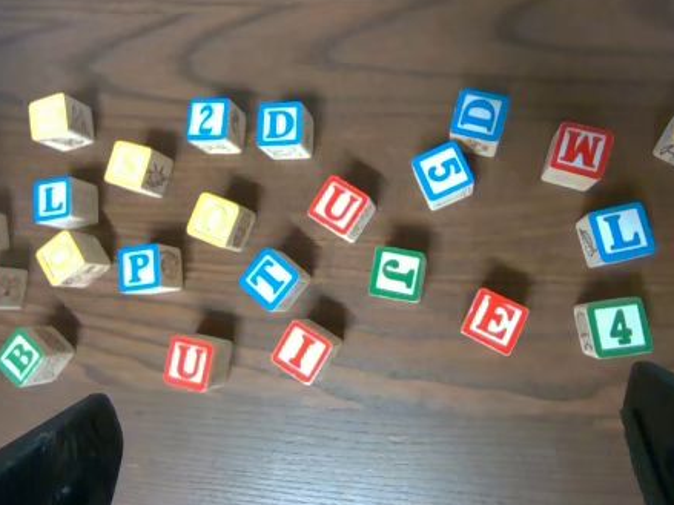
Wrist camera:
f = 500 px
How far does the arm still need to advance before the fingertips are even with the light-wood cube at pixel <60, 117>?
Options: 20.8 inches | 37.7 inches | 11.5 inches
11.5 inches
how far till the fingertips are even with the red-lettered cube at pixel <498, 316>
Options: 19.3 inches | 6.7 inches | 11.4 inches | 3.9 inches
6.7 inches
Looking at this frame, how far are the fingertips from the yellow-faced cube at pixel <221, 223>?
Options: 16.8 inches | 9.9 inches
9.9 inches
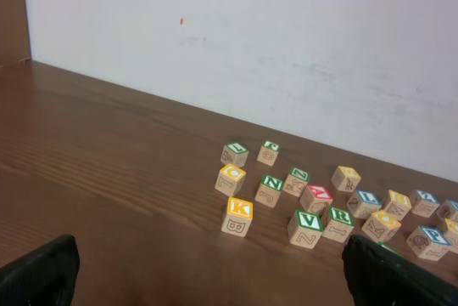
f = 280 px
How far does the arm still need to advance before the fingertips are even with the light-wood cube at pixel <305, 229>?
Options: 0.7 inches | 1.5 inches | 3.3 inches | 7.0 inches
7.0 inches
how far till the fingertips are even with the yellow-faced cube at pixel <381, 226>
Options: 4.2 inches | 2.1 inches | 8.3 inches | 16.5 inches
8.3 inches
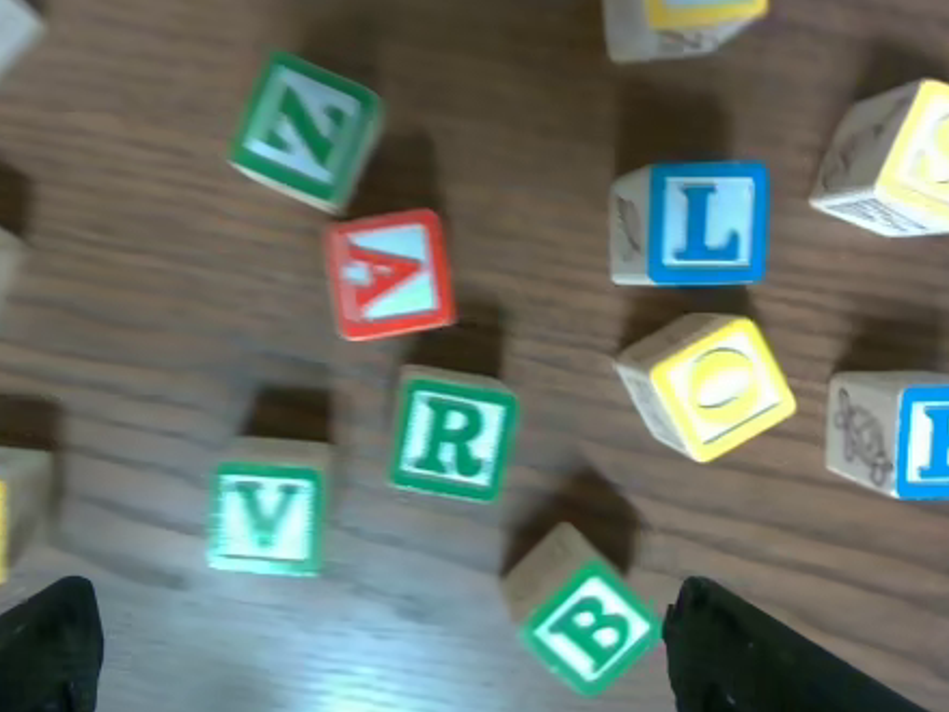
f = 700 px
How far does the arm still need to advance before the fingertips are even with the yellow-faced cube at pixel <702, 374>?
Options: 2.2 inches | 3.6 inches
3.6 inches
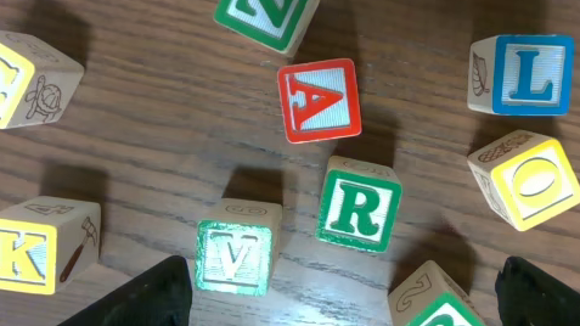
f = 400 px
How far does the arm still need to advance before the fingertips are even with the yellow-faced cube at pixel <15, 79>?
Options: 6.5 inches | 2.8 inches | 4.3 inches
2.8 inches
